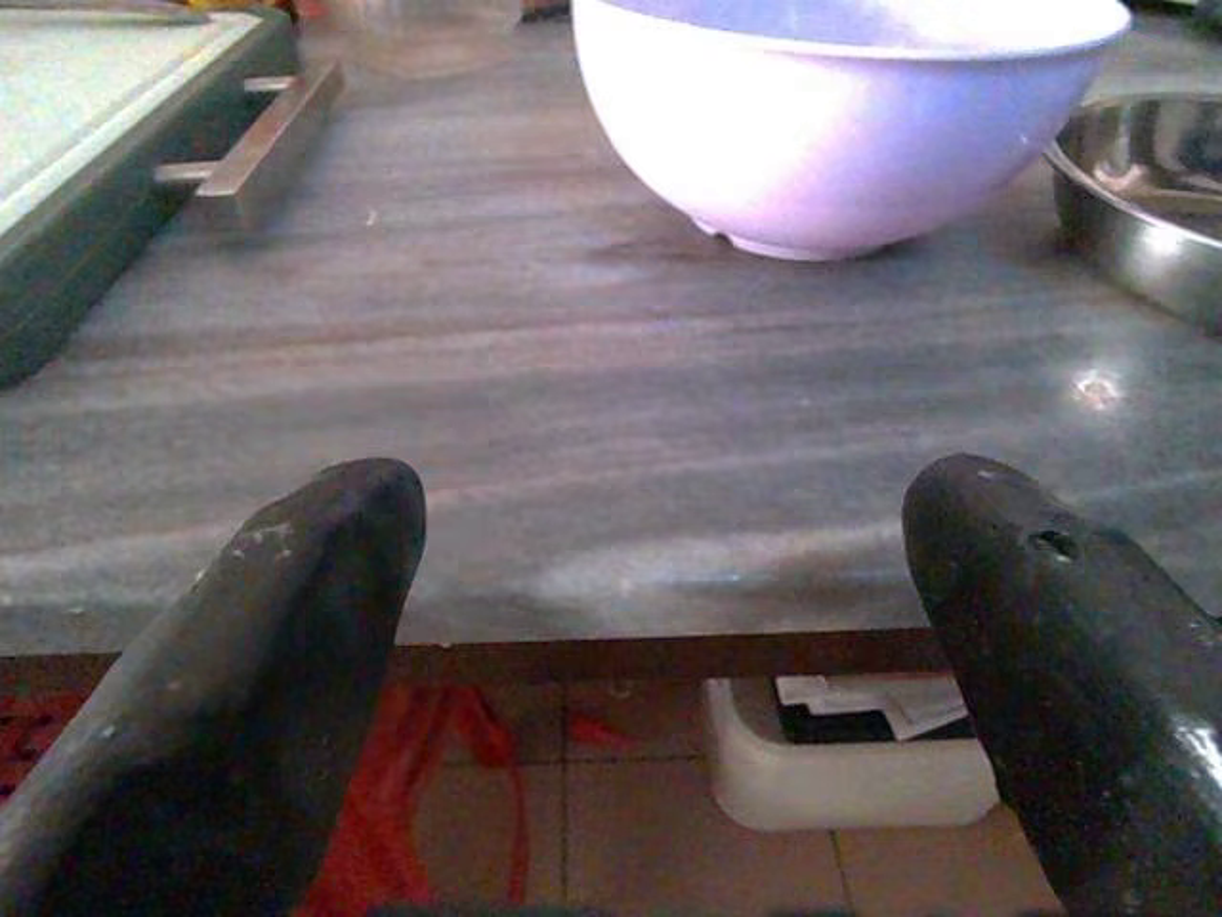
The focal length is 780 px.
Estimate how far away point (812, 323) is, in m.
0.192
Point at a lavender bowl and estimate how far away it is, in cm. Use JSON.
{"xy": [839, 113], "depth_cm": 15.7}
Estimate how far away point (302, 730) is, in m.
0.067
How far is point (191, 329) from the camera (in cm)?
18.7
